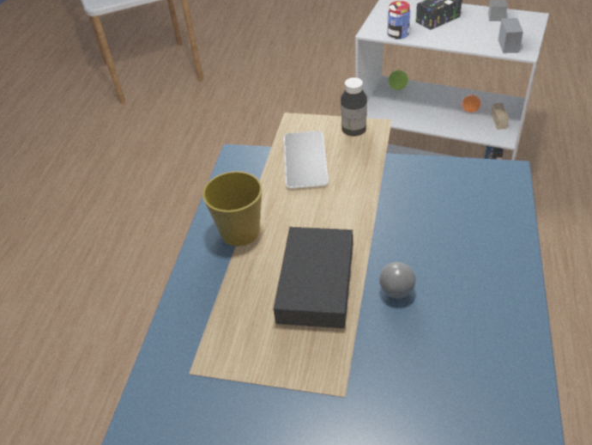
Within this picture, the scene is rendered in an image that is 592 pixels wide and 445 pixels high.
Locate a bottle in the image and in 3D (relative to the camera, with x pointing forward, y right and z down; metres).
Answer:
[353,108], at (1.127, 0.104, -0.205)

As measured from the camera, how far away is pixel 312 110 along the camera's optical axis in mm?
2753

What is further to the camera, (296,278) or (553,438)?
(296,278)

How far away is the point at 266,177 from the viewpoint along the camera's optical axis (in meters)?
1.108

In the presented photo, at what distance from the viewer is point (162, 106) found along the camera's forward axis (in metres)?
2.855

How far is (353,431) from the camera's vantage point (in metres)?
0.765

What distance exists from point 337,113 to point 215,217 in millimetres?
1858

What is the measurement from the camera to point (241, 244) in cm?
99.1

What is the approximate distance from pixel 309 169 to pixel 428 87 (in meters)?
1.303

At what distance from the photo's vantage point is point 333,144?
115.9 centimetres

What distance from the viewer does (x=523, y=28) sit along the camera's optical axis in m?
1.891

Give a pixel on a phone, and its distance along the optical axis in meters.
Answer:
(305, 161), 1.119 meters

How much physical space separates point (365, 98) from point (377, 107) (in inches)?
42.81

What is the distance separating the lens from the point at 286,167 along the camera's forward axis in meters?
1.111

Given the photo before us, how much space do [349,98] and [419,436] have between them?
607 mm

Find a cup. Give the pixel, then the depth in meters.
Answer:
(232, 198), 1.011 meters

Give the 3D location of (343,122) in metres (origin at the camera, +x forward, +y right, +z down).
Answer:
(1.162, 0.088, -0.186)

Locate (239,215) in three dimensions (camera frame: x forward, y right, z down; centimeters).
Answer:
(93.1, -8.4, -1.1)

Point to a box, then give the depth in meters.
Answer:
[315,277], 0.891 meters

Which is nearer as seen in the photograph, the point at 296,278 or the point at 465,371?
the point at 465,371

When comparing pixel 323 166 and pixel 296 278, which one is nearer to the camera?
pixel 296 278
